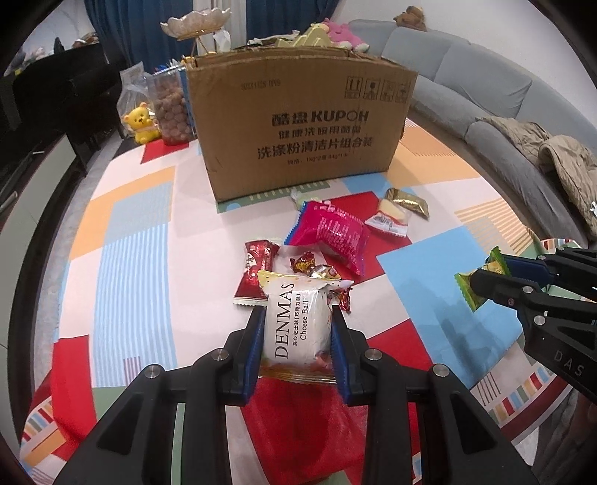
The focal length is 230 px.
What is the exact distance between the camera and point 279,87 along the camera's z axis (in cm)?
15.5

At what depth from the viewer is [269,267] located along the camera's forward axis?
0.183m

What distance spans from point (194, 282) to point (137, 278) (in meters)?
0.068

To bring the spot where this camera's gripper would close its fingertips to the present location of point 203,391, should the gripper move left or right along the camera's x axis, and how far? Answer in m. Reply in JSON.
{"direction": "left", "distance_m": 0.028}

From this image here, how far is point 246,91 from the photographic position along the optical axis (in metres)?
0.150

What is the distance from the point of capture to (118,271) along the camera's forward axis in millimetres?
193

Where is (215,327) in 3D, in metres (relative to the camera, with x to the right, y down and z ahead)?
(-0.064, 0.058, 0.168)

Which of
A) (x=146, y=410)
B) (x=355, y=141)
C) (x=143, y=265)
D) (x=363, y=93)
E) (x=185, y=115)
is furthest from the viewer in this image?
(x=185, y=115)

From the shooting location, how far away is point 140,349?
0.494 ft

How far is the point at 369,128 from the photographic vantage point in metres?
0.218

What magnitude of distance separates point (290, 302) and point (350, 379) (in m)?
0.043

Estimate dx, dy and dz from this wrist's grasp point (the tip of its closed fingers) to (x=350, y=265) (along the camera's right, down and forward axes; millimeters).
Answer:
(46, -25, 58)

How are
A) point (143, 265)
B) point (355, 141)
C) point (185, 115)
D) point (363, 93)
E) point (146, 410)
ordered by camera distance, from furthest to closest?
point (185, 115) → point (355, 141) → point (143, 265) → point (363, 93) → point (146, 410)

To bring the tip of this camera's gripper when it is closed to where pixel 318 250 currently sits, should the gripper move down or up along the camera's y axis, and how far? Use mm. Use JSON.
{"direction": "up", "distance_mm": 37}

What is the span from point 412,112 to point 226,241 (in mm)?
1201

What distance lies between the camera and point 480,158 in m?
0.662

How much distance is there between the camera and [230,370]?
7.2 cm

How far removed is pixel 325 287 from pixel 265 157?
0.163m

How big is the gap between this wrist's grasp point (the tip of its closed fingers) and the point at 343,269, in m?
0.083

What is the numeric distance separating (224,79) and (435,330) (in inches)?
10.66

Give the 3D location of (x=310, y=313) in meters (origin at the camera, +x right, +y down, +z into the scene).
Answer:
(0.006, 0.026, 0.095)

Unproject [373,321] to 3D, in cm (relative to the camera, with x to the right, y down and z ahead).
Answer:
(6.2, 5.5, 17.2)

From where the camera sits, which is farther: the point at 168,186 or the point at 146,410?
the point at 168,186

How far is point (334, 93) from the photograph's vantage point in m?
0.173

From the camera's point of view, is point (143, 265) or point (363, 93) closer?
point (363, 93)

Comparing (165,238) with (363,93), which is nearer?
(363,93)

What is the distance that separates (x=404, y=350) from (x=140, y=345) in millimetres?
220
